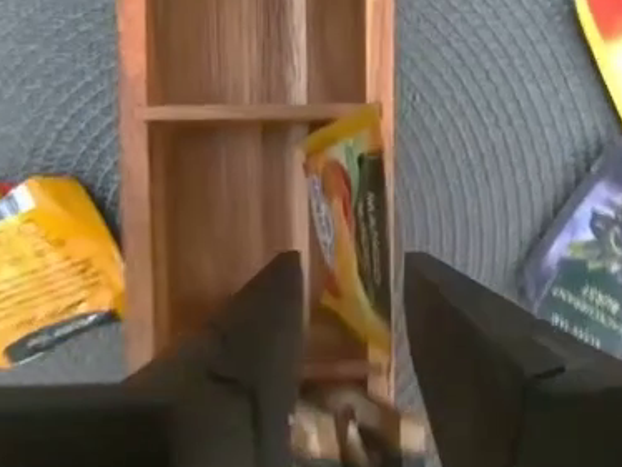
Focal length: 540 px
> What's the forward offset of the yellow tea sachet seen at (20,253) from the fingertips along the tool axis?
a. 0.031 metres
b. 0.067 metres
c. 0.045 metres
b. 0.067 metres
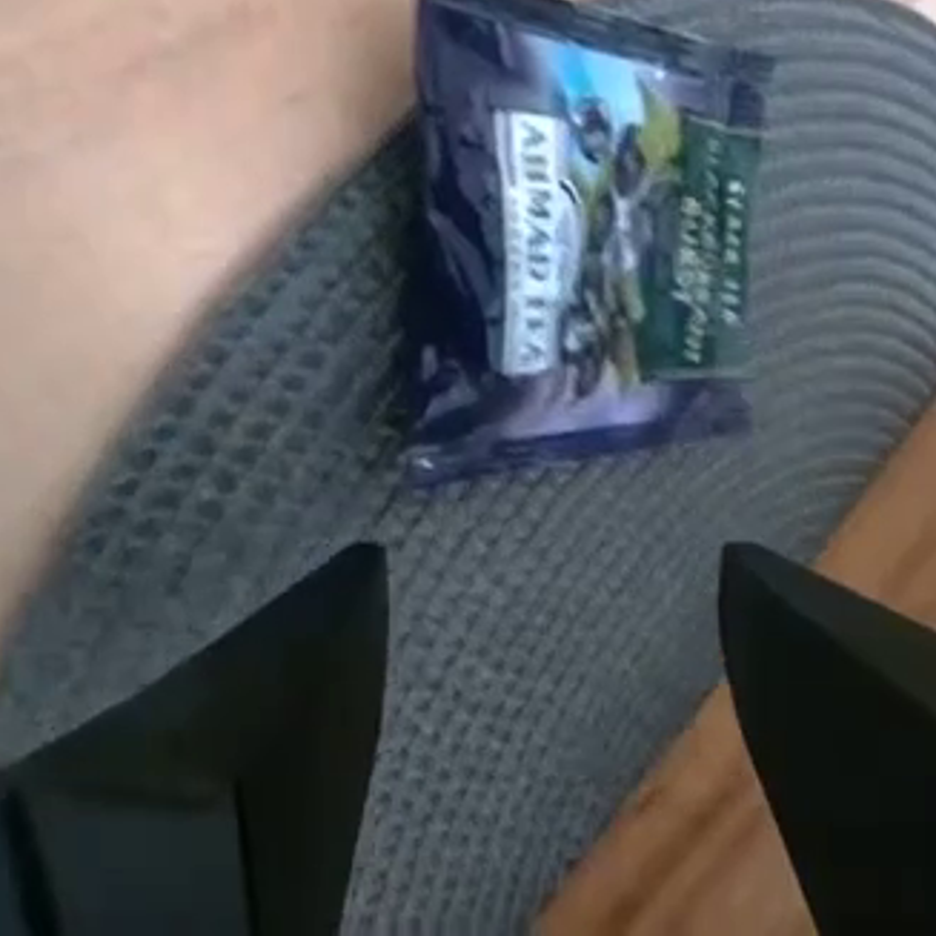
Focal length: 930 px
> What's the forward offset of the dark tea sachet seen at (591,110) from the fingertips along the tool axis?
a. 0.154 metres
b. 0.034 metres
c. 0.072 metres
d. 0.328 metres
b. 0.034 metres
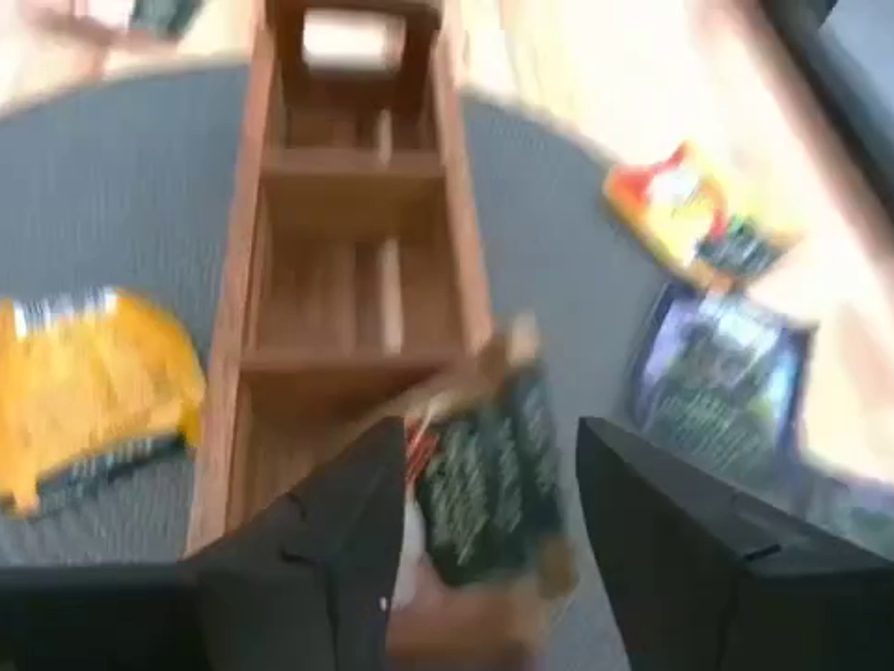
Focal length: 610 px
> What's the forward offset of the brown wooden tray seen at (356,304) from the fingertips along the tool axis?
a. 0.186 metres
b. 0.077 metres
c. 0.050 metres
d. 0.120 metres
d. 0.120 metres
